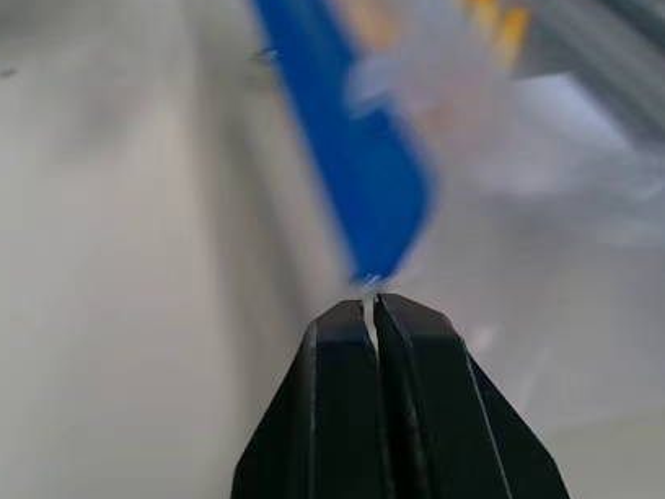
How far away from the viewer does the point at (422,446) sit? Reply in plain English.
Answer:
Roughly 6.1 cm.
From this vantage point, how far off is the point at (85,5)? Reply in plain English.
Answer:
Depth: 30.3 cm.
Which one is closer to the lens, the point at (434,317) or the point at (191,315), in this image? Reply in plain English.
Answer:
I'd say the point at (434,317).
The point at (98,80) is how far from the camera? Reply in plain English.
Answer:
25.6 cm from the camera.
